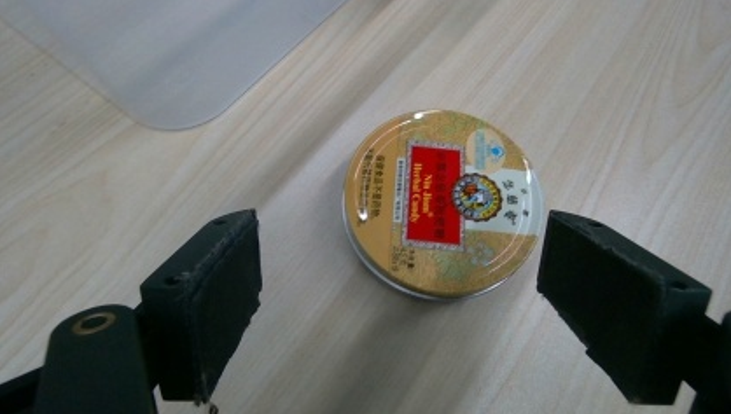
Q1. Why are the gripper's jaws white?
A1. They're black, not white.

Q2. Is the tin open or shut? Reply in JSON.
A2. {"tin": "shut"}

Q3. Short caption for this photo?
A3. Candy tin between gripper jaws

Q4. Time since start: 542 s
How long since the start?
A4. It has been 542 s since the start.

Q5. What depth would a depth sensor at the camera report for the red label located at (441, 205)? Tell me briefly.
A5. Somewhere near 131 mm.

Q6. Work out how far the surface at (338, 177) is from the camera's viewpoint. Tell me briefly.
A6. Depth: 161 mm.

